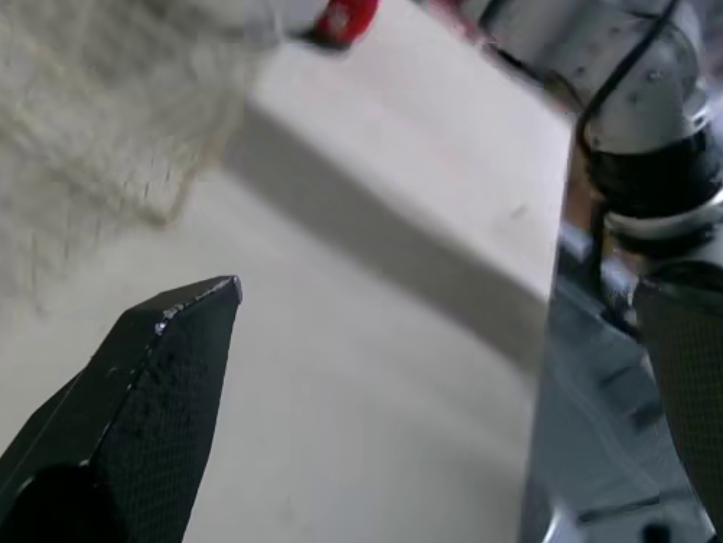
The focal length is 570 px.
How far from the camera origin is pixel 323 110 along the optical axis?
35.2cm

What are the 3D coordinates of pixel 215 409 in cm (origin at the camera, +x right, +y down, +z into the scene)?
(-2.3, 2.2, 9.2)

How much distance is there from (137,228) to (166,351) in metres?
0.17

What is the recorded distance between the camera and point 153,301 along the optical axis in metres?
0.08

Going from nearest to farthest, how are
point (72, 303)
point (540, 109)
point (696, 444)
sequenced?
point (696, 444) < point (72, 303) < point (540, 109)

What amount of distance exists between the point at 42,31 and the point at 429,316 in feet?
0.74

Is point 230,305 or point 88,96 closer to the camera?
point 230,305

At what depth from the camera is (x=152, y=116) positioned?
0.27m

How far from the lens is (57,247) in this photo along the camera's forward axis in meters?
0.21

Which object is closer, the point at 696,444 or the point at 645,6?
the point at 696,444

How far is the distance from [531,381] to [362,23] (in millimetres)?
272

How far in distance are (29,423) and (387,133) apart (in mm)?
338

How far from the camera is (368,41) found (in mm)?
445

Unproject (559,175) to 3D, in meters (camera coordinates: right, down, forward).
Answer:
(0.177, -0.085, 0.497)

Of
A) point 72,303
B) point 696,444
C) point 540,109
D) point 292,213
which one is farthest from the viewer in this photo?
point 540,109

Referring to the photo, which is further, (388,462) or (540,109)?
(540,109)

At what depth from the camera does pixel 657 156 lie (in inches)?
10.98

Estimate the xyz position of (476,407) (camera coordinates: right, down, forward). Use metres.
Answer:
(0.055, 0.064, 0.269)

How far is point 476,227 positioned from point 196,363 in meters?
0.30

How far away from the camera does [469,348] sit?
0.961 feet

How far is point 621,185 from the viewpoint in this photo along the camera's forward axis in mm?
298

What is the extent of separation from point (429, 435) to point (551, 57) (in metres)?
0.19

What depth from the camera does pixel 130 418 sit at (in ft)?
0.21
